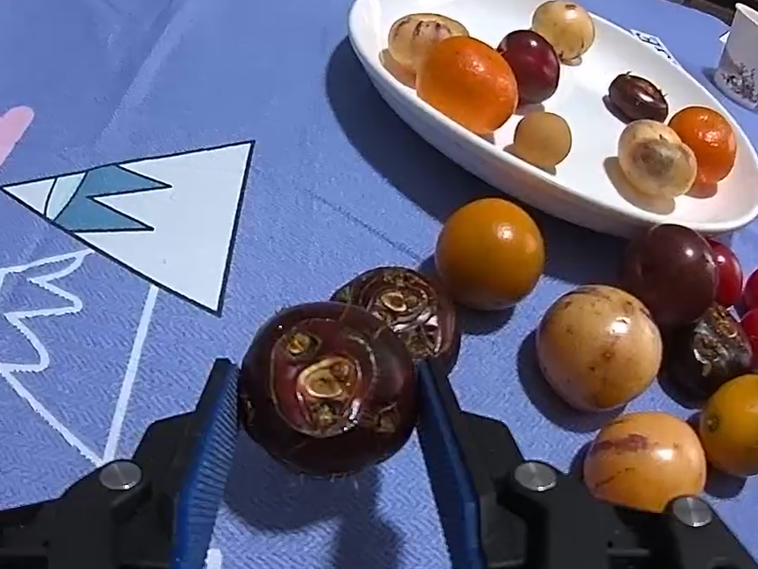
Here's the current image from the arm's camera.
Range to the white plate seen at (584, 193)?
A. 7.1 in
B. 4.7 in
A.
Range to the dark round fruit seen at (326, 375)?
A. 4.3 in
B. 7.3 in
A.
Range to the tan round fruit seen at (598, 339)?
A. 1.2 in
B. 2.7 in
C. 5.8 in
C.
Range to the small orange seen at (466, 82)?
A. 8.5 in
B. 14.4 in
A.
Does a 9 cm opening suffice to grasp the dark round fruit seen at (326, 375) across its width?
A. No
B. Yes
B.
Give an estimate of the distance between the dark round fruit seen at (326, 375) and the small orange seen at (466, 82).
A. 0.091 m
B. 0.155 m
B.
